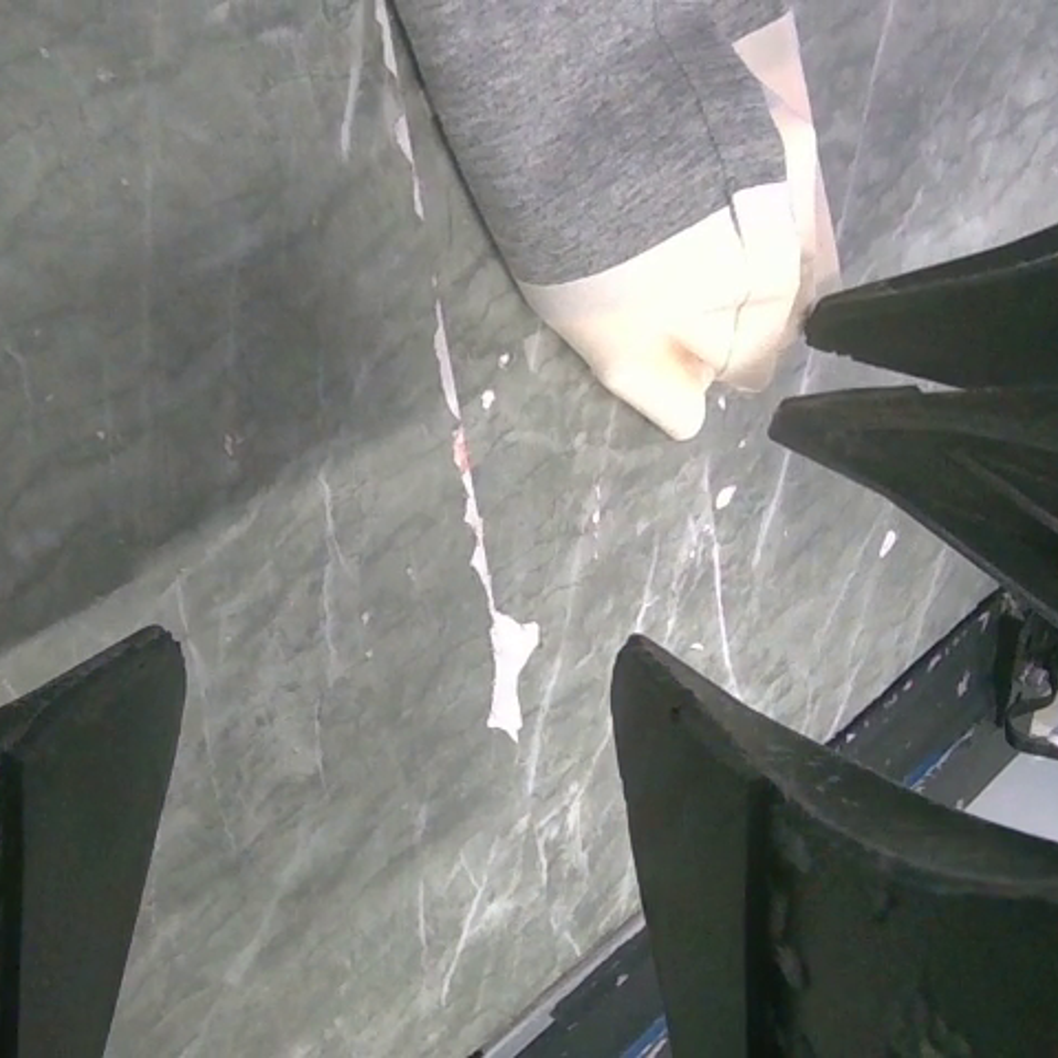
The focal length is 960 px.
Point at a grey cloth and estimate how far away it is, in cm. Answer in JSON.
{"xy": [600, 98], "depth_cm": 17.6}
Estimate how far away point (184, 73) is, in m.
0.144
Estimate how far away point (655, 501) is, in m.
0.248
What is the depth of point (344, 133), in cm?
16.2
